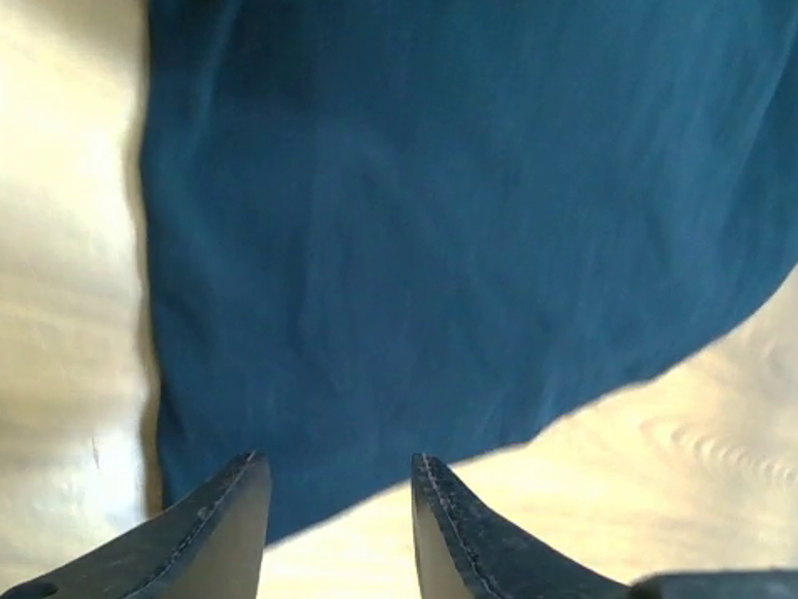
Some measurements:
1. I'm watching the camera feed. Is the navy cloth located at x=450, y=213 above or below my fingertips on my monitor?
above
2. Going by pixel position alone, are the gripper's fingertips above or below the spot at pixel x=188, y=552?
above
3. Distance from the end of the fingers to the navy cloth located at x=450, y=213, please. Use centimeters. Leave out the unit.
9.7
